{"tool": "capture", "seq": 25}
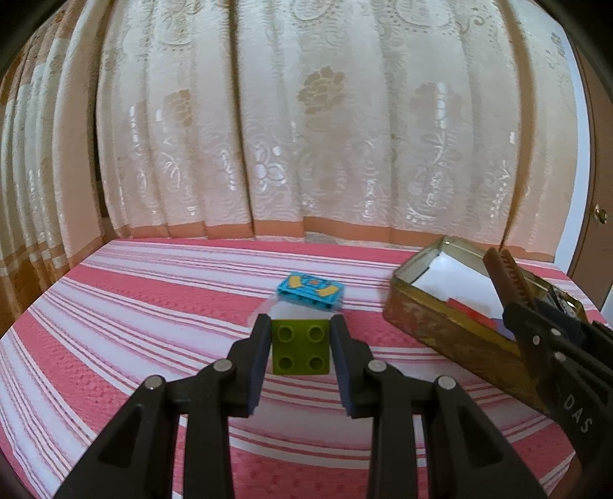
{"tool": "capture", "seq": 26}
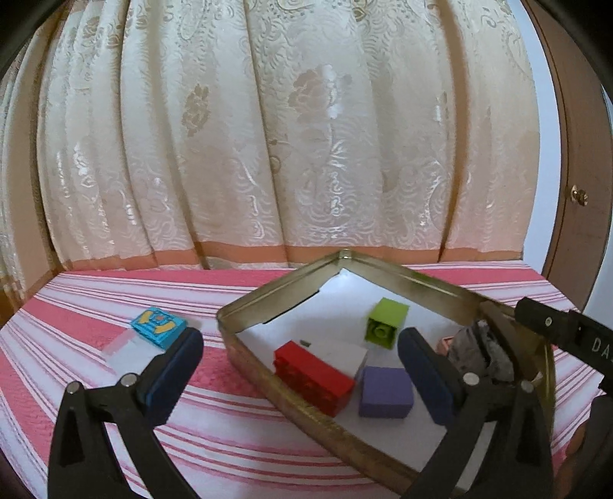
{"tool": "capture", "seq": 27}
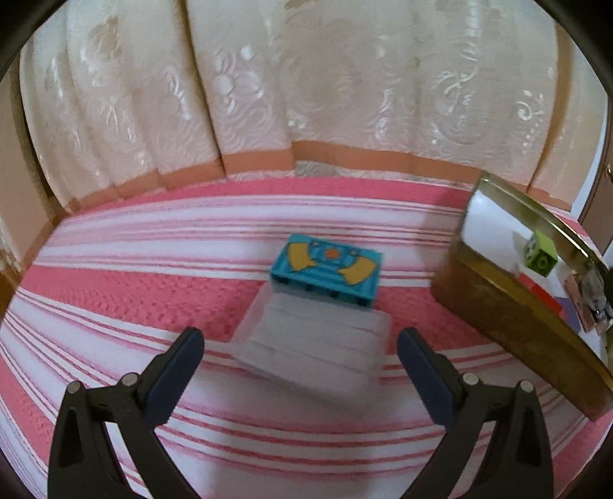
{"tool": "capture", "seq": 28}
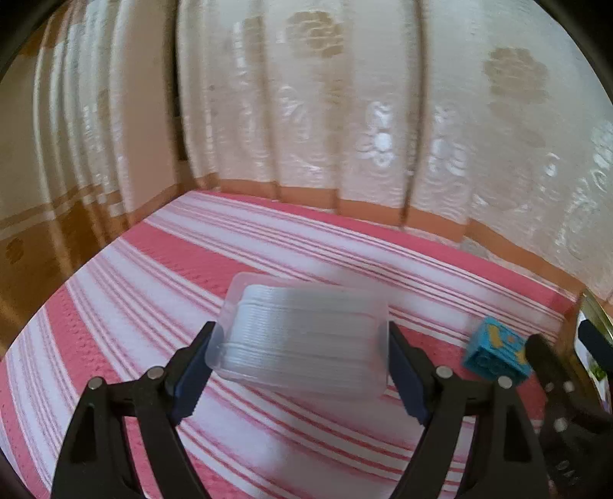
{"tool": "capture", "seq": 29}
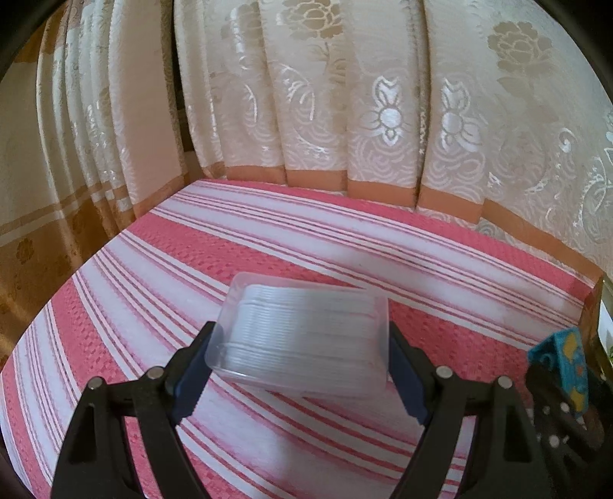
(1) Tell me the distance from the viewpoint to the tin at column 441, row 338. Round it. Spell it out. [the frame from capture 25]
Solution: nineteen centimetres
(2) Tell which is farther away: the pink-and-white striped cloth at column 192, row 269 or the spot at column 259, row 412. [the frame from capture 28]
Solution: the pink-and-white striped cloth at column 192, row 269
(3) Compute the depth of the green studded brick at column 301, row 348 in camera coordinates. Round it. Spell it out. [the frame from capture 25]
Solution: twelve centimetres
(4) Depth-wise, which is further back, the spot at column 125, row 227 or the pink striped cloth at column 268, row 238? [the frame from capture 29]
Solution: the spot at column 125, row 227
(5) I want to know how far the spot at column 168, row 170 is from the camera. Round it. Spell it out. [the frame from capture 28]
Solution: thirty-seven centimetres
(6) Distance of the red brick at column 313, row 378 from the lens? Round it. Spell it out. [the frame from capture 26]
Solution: fifteen centimetres
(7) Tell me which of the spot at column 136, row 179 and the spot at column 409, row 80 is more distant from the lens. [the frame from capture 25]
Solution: the spot at column 136, row 179
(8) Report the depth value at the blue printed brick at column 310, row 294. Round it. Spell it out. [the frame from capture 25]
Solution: twenty-three centimetres
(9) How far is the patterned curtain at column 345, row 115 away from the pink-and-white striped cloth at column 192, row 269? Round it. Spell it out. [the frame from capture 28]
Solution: twenty-five centimetres
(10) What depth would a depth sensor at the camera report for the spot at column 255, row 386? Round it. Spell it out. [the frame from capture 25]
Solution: seven centimetres
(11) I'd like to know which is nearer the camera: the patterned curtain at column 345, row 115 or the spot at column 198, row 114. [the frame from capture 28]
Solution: the patterned curtain at column 345, row 115
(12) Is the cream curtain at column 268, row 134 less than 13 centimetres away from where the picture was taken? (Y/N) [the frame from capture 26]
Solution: N
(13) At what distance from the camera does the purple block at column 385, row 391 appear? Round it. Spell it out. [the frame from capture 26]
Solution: fourteen centimetres
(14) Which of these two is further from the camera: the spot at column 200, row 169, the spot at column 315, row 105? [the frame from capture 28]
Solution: the spot at column 200, row 169
